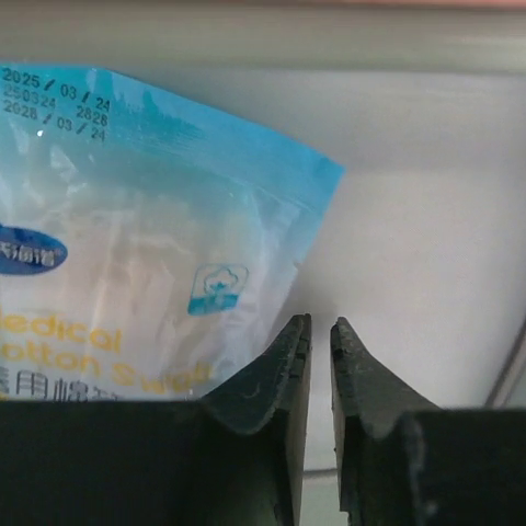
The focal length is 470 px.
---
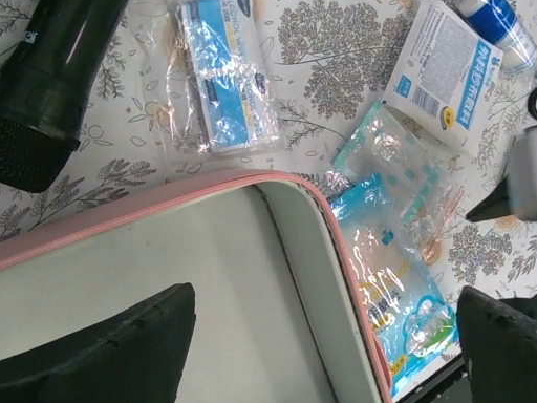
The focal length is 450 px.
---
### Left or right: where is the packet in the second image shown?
Right

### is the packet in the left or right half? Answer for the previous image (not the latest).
Left

